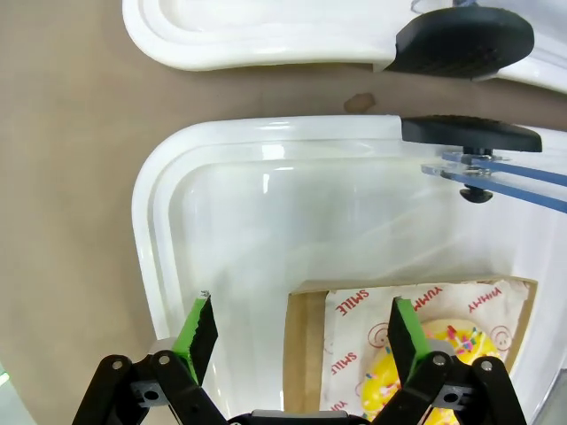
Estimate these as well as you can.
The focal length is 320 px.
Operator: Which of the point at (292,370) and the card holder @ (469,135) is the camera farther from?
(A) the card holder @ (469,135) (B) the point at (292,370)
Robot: (B)
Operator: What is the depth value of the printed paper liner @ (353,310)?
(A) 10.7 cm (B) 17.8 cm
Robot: (B)
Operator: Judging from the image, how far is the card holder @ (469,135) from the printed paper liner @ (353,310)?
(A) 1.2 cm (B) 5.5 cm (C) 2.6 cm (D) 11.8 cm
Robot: (D)
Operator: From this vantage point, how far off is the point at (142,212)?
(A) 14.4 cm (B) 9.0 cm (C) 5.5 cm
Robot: (A)
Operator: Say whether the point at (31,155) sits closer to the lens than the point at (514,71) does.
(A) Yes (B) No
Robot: (B)
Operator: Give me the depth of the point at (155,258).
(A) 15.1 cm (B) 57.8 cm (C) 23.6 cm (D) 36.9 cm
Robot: (A)
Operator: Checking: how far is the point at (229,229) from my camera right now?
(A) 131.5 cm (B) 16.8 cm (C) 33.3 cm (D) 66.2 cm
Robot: (B)
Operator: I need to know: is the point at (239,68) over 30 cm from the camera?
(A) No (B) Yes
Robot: (A)
